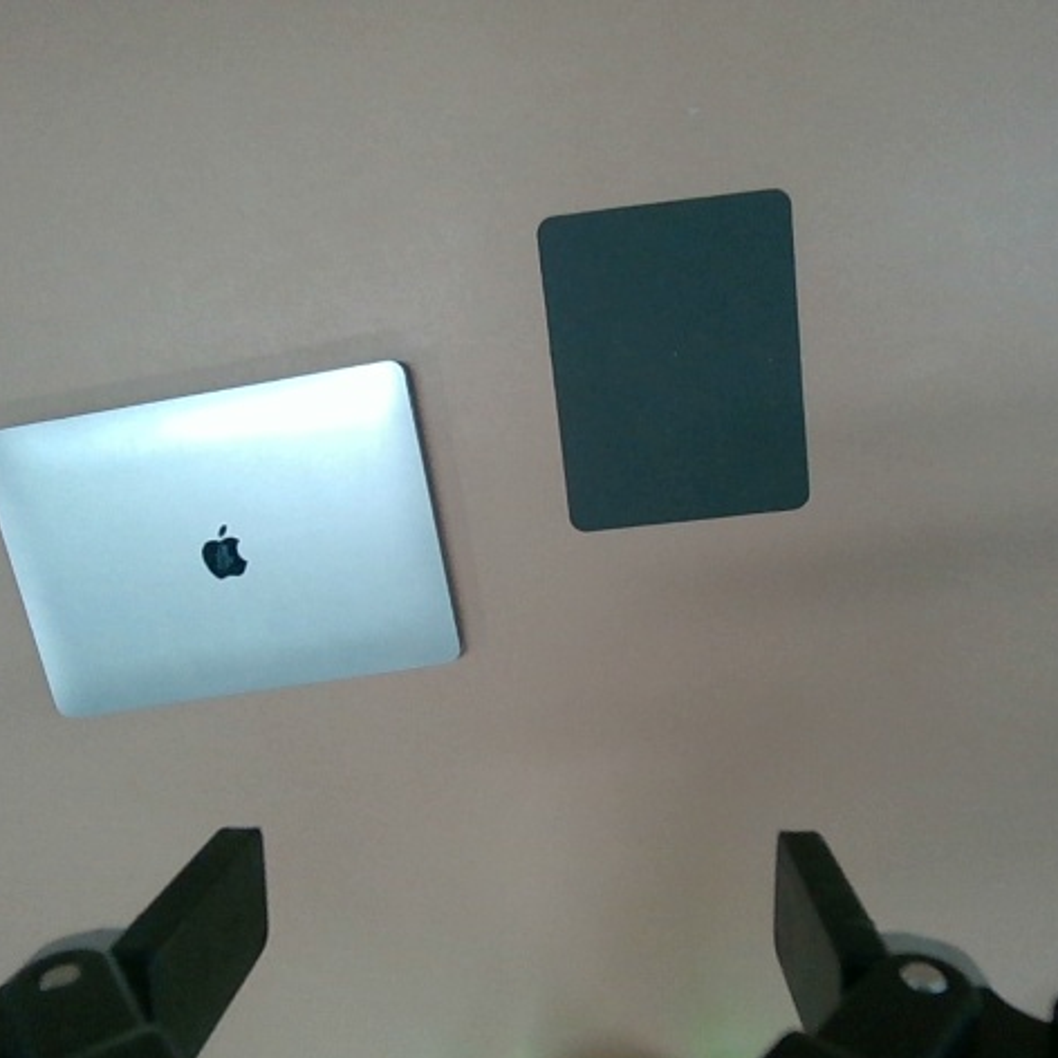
Width across the silver laptop @ (216,543), please. I need it in m. A rough figure will do. Format: JSON
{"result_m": 0.21}
What's the end-to-end length of the silver laptop @ (216,543)? I need it in m. A rough figure will do. Format: JSON
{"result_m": 0.31}
Quick one: depth of the silver laptop @ (216,543)? I need it in m. A rough figure will do. Format: JSON
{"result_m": 0.60}
